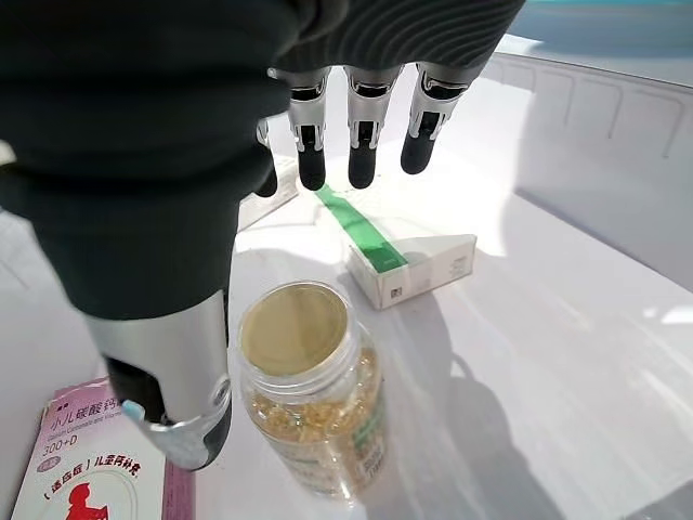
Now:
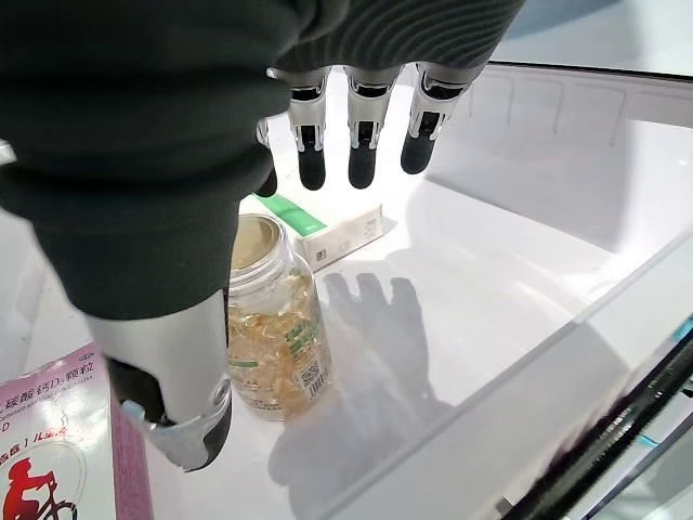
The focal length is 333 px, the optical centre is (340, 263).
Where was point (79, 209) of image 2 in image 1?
on the gripper
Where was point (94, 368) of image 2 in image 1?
hidden
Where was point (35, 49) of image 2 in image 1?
on the gripper
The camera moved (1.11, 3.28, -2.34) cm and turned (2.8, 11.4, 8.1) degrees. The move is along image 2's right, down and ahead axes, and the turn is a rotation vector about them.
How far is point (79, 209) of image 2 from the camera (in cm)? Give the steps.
In image 1: it moves with the camera, so can't triangulate
Depth ~ 4.6 cm
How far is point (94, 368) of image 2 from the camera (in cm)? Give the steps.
In image 1: hidden, so can't triangulate
Depth ~ 16.4 cm
